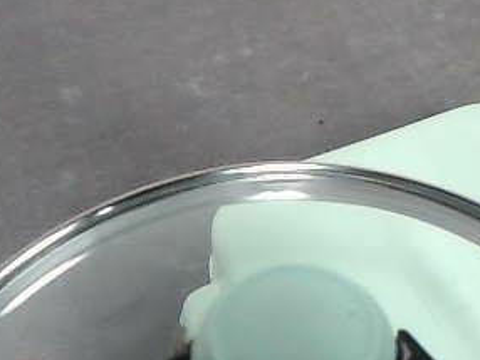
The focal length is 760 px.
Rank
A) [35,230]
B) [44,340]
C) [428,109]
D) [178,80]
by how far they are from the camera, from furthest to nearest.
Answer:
[178,80], [428,109], [35,230], [44,340]

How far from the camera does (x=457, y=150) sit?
341mm

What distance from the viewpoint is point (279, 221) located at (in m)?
0.176

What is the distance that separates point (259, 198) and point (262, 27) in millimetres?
377

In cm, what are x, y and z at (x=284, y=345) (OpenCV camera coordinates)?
(0.6, 2.2, 10.0)

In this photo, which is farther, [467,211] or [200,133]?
[200,133]

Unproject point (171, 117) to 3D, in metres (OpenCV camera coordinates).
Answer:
(-0.043, -0.040, 0.492)

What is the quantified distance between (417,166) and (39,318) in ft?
0.707

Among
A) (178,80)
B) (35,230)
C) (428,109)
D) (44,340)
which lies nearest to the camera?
(44,340)

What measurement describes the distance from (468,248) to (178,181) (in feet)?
0.226

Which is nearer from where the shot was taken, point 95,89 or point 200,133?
point 200,133

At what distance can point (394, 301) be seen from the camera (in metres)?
0.160

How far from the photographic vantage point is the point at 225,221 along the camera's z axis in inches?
6.87

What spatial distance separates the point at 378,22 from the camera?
1.743 ft

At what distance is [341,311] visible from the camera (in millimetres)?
103

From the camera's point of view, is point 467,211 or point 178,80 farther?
point 178,80

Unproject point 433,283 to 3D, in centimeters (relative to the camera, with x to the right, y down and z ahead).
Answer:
(4.2, 2.2, 16.1)

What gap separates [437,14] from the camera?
532 mm

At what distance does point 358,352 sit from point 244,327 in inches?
0.62

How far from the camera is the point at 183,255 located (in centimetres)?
17.0

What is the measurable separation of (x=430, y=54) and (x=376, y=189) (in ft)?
1.161

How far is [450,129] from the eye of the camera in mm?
349

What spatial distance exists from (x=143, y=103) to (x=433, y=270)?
0.361 metres
